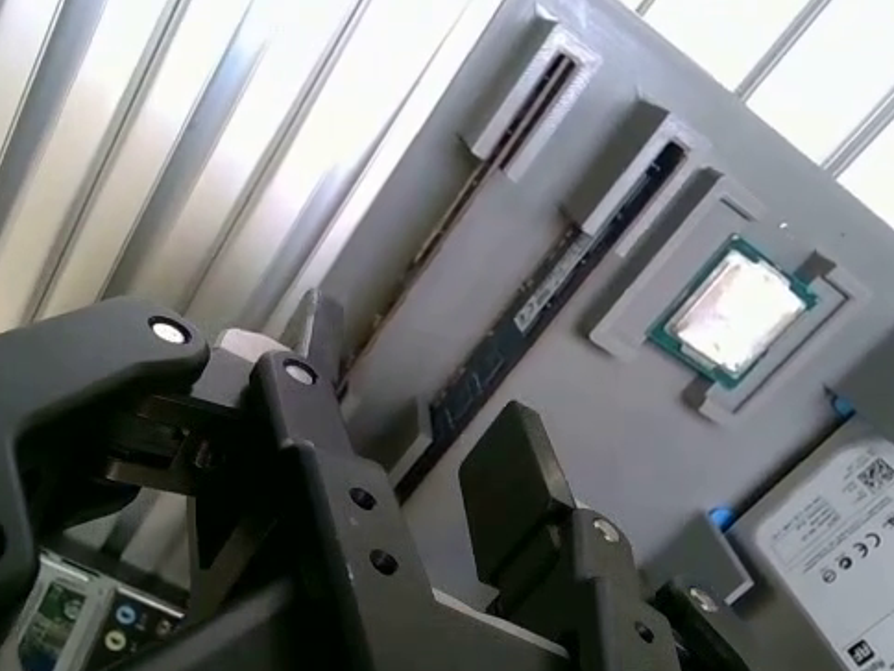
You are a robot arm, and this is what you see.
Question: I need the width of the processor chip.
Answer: 3.5 cm

